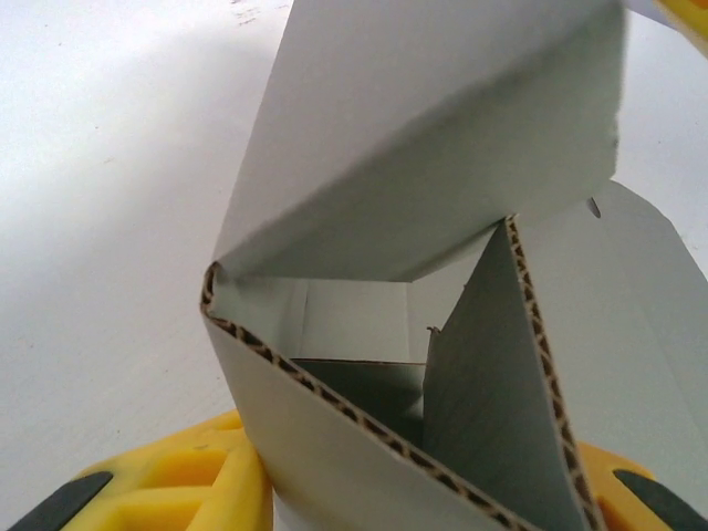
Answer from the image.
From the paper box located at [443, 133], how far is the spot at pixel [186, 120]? About 7.6 in
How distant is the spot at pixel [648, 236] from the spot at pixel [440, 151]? About 8.7 in
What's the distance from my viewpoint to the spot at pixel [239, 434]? About 3.0 in
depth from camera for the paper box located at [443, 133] About 2.3 in
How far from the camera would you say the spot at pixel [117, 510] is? About 2.2 in
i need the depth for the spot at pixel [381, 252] About 3.0 in
